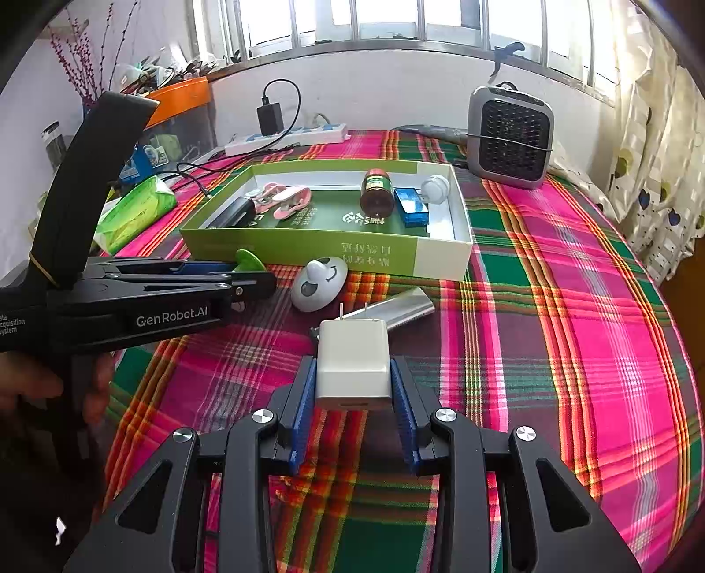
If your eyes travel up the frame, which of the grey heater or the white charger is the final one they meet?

the grey heater

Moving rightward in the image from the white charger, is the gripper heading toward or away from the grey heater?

toward

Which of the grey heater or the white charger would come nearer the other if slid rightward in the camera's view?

the white charger

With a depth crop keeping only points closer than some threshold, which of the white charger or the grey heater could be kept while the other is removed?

the white charger

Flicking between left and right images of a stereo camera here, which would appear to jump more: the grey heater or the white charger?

the white charger

